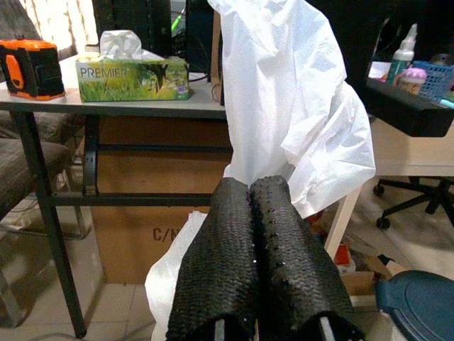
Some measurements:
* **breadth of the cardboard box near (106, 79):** 6.6 cm
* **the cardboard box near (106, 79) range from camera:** 47.3 cm
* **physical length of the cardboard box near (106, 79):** 17.9 cm
